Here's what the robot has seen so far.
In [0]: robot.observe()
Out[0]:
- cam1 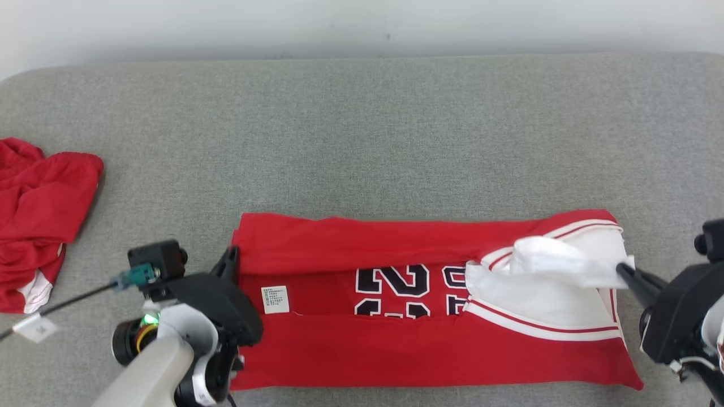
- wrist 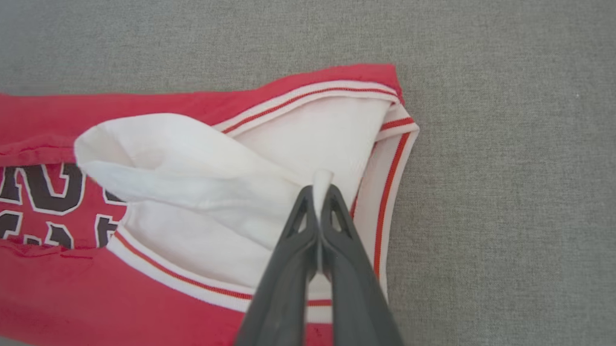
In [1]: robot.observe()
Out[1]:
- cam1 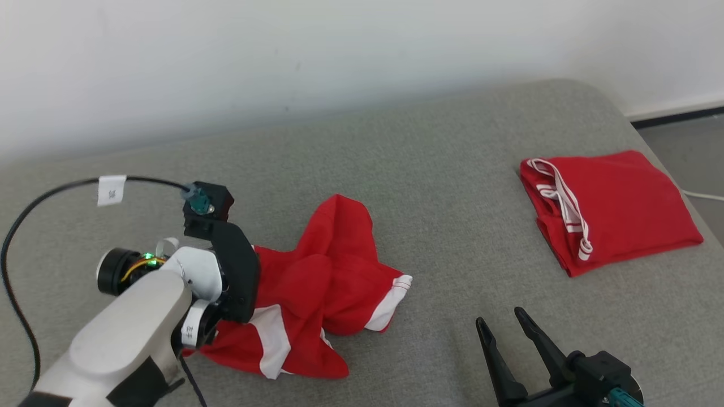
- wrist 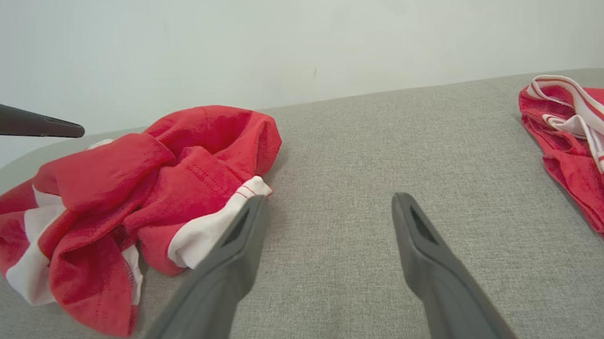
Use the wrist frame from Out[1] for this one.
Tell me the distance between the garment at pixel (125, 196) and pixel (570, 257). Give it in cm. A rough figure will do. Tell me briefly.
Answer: The real-world distance between the garment at pixel (125, 196) and pixel (570, 257) is approximately 29 cm.
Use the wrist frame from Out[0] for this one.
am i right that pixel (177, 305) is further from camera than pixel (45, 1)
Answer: No
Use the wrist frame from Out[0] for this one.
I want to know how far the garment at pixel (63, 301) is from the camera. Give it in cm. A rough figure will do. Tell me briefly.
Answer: Seen from the camera, the garment at pixel (63, 301) lies at a depth of 20 cm.
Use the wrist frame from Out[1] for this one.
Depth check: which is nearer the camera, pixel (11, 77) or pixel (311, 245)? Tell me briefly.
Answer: Measured from the camera, the closer of pixel (11, 77) and pixel (311, 245) is pixel (311, 245).
